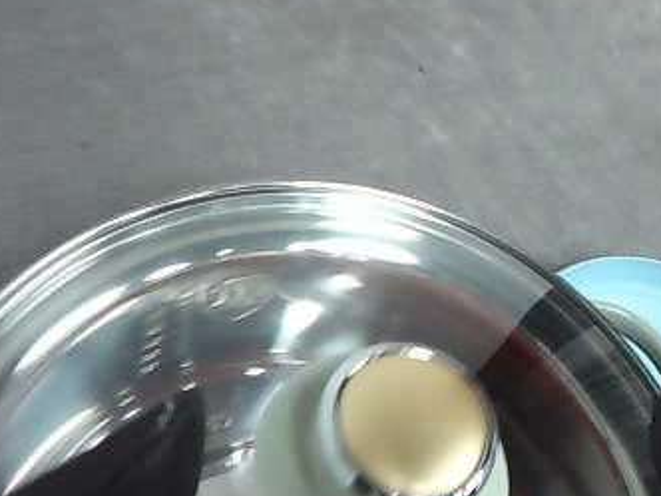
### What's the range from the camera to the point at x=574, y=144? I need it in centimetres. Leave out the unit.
59.3

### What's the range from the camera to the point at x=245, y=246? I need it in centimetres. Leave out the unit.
32.8

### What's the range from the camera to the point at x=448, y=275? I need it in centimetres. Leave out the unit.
33.9

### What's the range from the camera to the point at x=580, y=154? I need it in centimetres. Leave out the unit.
58.7

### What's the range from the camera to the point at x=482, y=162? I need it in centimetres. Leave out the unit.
56.2

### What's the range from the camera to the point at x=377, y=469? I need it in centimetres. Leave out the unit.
21.5

